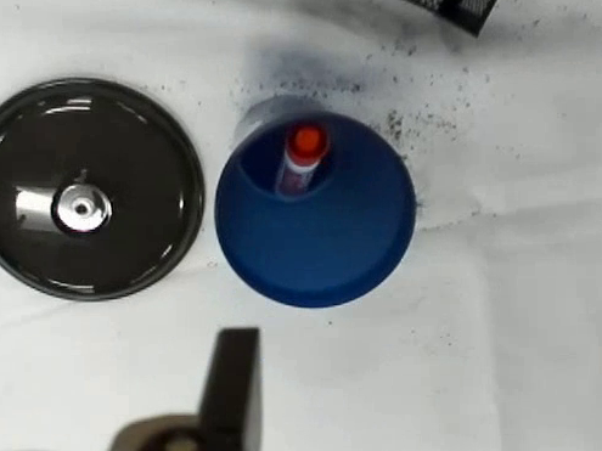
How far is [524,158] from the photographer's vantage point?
499 millimetres

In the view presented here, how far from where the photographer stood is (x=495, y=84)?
1.585 feet

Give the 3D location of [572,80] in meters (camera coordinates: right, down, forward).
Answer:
(0.150, -0.080, 0.488)

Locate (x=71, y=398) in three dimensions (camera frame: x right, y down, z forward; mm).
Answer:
(-133, 100, 521)

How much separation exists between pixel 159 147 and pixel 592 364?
0.978 feet

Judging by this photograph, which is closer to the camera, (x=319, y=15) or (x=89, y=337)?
(x=319, y=15)

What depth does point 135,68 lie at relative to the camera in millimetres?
462

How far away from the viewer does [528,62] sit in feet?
1.580

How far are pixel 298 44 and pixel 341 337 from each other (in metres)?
0.173

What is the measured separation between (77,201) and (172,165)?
0.053 m

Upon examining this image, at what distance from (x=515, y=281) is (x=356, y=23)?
0.591 feet

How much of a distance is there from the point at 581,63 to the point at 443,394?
21.3 cm

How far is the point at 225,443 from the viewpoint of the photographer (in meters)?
0.117

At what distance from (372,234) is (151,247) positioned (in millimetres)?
146

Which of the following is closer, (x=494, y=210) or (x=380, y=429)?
(x=494, y=210)

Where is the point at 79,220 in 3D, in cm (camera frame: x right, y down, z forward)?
(-11.7, -0.2, 48.1)

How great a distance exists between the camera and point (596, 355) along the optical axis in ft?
1.803

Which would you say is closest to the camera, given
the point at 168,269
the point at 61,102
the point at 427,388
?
the point at 61,102

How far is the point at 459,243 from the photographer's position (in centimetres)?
51.3

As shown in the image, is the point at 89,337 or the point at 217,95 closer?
the point at 217,95

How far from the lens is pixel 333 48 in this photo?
1.533 feet

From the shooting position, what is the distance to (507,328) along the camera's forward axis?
0.536m

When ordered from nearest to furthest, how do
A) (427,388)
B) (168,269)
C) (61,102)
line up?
(61,102)
(168,269)
(427,388)
